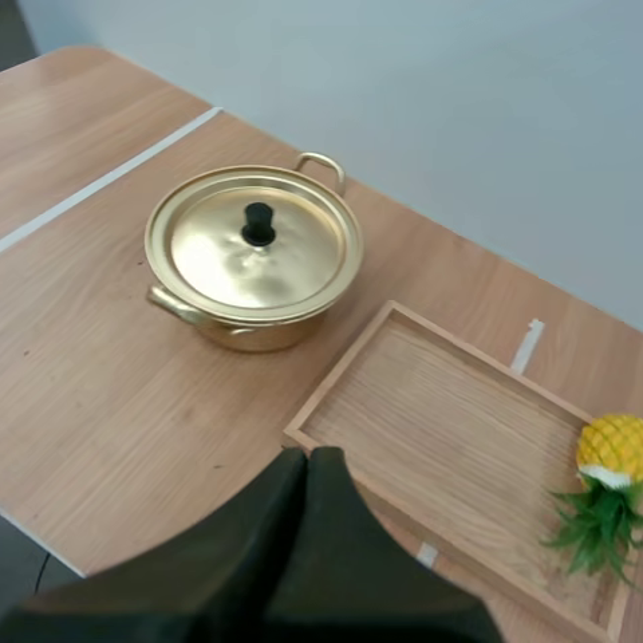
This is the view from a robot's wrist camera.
Prompt: Is the width of the lid smaller than 3 in? True or false?
Response: false

Prompt: Against the tray at (454,442), is the small toy pineapple positioned right or left in this shot?
Response: right

Prompt: quick one: does the tray at (454,442) move right or left to get to the lid?
Response: left

Prompt: If the tray at (454,442) is your reference, is the lid up or down in this image?
Response: up

